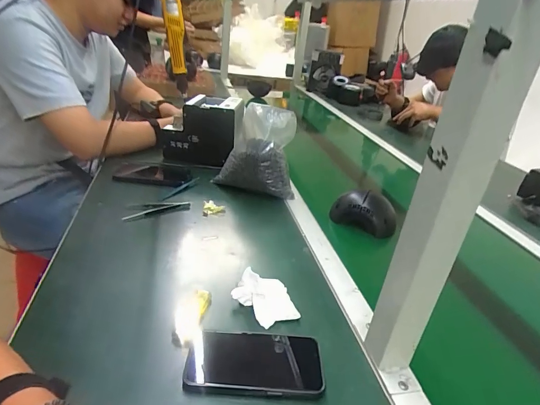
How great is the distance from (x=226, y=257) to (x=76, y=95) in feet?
1.890

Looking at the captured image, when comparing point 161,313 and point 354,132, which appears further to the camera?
point 354,132

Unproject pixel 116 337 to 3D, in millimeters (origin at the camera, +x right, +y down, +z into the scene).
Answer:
(-178, 156, 412)

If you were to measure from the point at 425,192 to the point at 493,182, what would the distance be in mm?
1264

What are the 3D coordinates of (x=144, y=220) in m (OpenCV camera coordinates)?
(-0.225, 0.033, 0.635)

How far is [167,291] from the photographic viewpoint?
488 millimetres

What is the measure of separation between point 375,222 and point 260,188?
249 millimetres

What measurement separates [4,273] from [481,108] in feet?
3.614

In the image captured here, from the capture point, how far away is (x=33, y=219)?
96.9cm

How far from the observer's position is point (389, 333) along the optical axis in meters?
0.397

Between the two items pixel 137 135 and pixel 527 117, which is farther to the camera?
pixel 527 117

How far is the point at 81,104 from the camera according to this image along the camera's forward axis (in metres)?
0.843

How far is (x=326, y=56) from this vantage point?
1825 millimetres

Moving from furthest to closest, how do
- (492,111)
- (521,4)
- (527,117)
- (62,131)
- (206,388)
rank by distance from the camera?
1. (527,117)
2. (62,131)
3. (206,388)
4. (492,111)
5. (521,4)

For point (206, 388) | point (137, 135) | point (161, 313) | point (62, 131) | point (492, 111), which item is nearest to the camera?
point (492, 111)

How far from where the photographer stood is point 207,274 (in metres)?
0.526

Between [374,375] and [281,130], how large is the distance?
1.644ft

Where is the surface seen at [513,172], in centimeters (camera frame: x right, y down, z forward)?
(89.0, -11.1, 129.7)

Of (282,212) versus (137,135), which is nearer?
(282,212)

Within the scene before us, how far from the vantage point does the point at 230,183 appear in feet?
2.577

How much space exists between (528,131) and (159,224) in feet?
5.038

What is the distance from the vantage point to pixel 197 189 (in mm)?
772

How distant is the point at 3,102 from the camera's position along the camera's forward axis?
0.880 m
